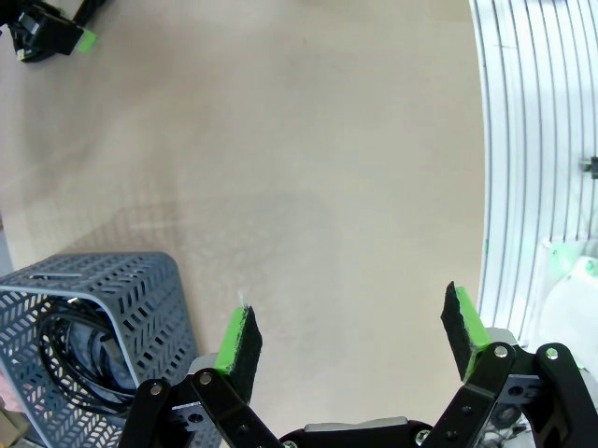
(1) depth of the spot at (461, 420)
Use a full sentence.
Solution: From where the picture was taken, the spot at (461, 420) is about 6.3 centimeters away.
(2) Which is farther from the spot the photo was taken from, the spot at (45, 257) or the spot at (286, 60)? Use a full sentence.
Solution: In this photo, of the spot at (45, 257) and the spot at (286, 60), the more distant one is the spot at (45, 257).
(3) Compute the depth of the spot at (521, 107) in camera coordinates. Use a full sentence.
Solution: From the lens, the spot at (521, 107) is about 38.1 centimeters away.
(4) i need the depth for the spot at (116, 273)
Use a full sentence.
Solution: From where the picture was taken, the spot at (116, 273) is about 26.4 centimeters away.
